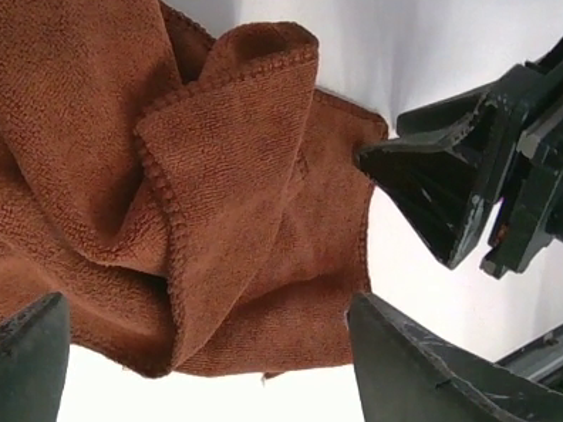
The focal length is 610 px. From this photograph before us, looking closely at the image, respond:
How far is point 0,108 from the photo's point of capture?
0.586 ft

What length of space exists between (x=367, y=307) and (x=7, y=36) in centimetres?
13.0

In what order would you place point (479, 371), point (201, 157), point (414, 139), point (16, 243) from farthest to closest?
1. point (414, 139)
2. point (201, 157)
3. point (16, 243)
4. point (479, 371)

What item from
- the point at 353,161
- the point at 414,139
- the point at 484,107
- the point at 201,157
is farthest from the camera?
the point at 353,161

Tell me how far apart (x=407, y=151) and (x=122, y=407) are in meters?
0.178

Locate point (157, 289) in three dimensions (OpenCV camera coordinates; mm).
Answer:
(-48, 30, 230)

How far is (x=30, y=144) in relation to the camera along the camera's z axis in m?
0.184

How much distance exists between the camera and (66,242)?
0.196 m

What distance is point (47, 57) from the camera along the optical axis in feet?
0.601

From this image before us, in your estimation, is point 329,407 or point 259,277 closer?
point 259,277

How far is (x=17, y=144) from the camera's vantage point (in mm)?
182

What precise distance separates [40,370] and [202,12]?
0.589 feet

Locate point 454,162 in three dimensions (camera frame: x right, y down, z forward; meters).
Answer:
(0.072, -0.020, 0.270)

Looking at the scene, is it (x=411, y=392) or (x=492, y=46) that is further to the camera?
(x=492, y=46)

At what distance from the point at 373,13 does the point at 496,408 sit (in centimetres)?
27.0

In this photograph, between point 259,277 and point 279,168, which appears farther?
point 259,277

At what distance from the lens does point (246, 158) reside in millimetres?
223

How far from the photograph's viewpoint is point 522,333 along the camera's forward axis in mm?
531

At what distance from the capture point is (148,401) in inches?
11.27

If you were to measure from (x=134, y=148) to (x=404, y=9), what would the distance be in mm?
189

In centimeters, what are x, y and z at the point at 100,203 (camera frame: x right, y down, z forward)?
(-6.1, -0.2, 19.8)

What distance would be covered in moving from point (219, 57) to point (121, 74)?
43mm

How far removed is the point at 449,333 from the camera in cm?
45.3
